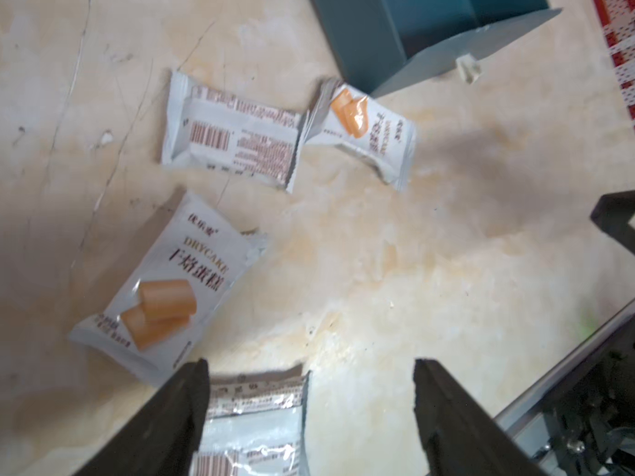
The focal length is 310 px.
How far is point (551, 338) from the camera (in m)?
0.28
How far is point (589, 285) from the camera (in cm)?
32.4
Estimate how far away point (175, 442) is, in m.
0.08
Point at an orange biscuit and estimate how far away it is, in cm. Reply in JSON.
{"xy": [168, 298], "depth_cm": 15.2}
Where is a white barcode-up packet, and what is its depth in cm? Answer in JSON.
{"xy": [226, 133], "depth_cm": 17.7}
